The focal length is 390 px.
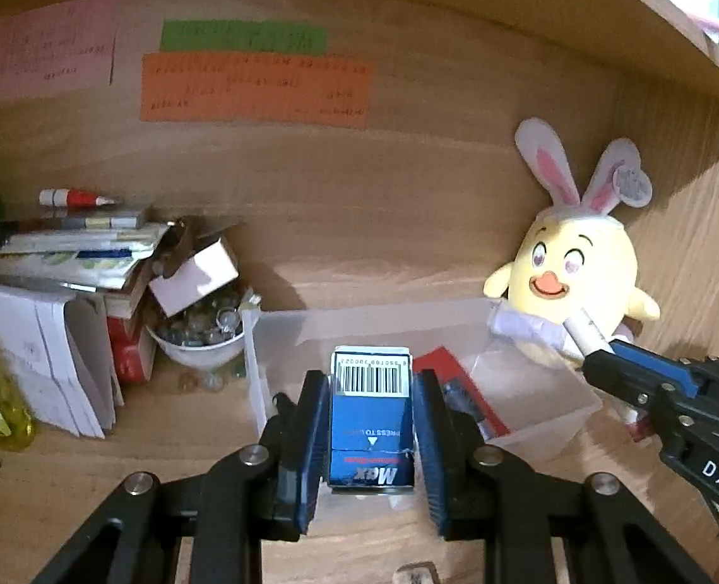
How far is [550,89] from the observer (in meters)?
0.352

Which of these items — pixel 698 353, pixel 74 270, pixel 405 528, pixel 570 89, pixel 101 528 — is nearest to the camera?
pixel 101 528

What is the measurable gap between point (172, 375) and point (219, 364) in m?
0.055

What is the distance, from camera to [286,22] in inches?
10.49

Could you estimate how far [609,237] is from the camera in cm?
33.5

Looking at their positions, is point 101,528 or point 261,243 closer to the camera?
point 101,528

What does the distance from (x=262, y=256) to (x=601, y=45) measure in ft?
1.325

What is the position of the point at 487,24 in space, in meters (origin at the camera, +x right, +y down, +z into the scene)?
(0.124, -0.263, 0.301)

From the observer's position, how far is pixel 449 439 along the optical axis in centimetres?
8.4

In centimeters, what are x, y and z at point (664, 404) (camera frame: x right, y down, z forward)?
(12.6, 4.8, 12.0)

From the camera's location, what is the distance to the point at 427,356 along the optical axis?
355 millimetres

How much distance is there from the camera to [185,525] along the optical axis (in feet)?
0.210

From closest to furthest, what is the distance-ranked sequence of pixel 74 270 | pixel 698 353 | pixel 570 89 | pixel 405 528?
pixel 74 270
pixel 405 528
pixel 698 353
pixel 570 89

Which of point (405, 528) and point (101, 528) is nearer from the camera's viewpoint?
point (101, 528)

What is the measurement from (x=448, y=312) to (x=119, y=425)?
317 mm

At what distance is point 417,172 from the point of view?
37.7 cm

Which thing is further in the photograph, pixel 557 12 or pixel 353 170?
pixel 353 170

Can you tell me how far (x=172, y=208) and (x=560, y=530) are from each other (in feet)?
1.208

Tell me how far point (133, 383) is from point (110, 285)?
5.35 inches

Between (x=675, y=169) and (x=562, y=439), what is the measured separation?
1.035 feet

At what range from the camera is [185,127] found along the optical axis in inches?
11.62

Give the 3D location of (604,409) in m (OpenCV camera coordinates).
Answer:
(0.270, 0.132, 0.353)

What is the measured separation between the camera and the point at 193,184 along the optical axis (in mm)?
324
